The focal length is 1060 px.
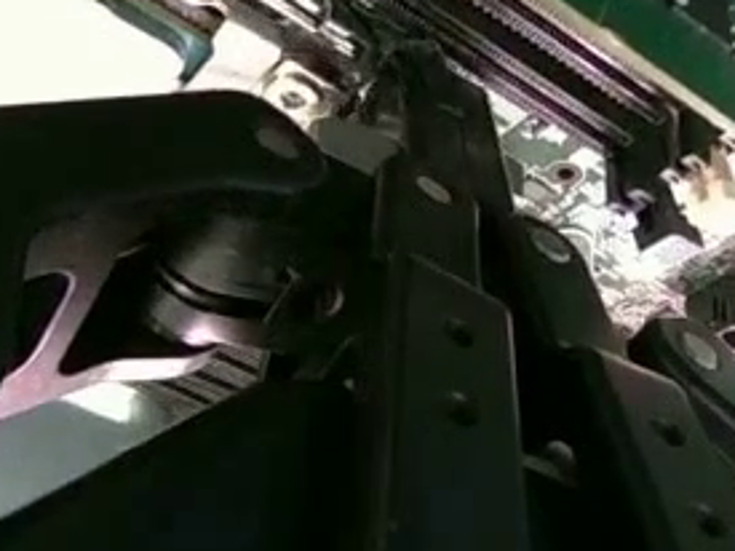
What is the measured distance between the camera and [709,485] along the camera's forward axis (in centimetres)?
9.1

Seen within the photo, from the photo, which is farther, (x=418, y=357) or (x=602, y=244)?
(x=602, y=244)

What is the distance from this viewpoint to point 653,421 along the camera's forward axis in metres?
0.096

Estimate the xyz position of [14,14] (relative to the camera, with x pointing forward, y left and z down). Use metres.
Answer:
(0.145, 0.050, -0.037)

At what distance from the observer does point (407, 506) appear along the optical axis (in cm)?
7.4

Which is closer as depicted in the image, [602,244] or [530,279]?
[530,279]

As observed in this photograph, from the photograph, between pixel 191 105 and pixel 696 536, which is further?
pixel 191 105

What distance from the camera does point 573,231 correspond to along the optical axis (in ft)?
0.590

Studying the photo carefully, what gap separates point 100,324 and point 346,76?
0.184 ft

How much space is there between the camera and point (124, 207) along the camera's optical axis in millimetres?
98

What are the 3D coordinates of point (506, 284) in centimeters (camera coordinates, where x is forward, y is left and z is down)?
(11.9, -1.5, 0.1)

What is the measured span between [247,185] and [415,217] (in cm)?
1.9

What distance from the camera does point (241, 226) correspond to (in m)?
0.111

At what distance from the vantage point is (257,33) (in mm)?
146

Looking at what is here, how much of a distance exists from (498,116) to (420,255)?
6.1cm

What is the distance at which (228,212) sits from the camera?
10.9 cm

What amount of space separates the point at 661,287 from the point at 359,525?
130mm

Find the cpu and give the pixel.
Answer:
(22,25)
